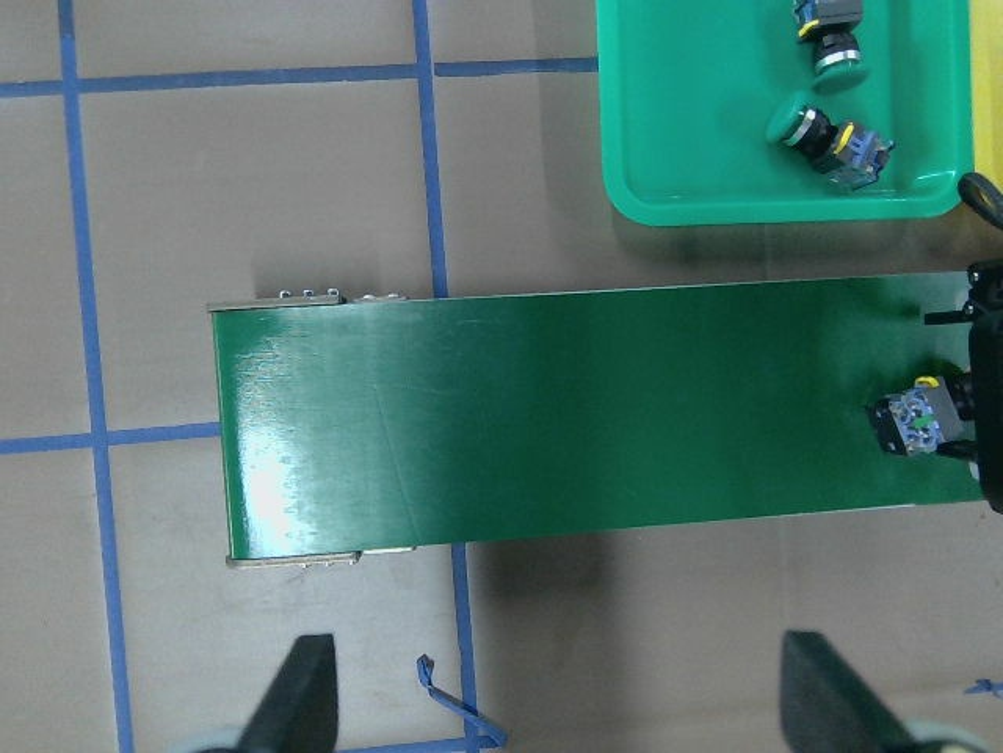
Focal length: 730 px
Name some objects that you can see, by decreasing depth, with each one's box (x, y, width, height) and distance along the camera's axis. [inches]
1. green plastic tray: [597, 0, 375, 226]; 20.5 in
2. blue tape strip: [451, 543, 27, 210]; 20.5 in
3. blue tape strip: [434, 56, 165, 21]; 20.3 in
4. blue tape strip: [417, 656, 91, 95]; 20.3 in
5. blue tape strip: [412, 0, 36, 298]; 20.2 in
6. blue tape strip: [108, 422, 111, 24]; 19.8 in
7. blue tape strip: [0, 435, 92, 20]; 19.5 in
8. blue tape strip: [0, 82, 61, 17]; 19.3 in
9. green conveyor belt: [212, 273, 769, 287]; 17.2 in

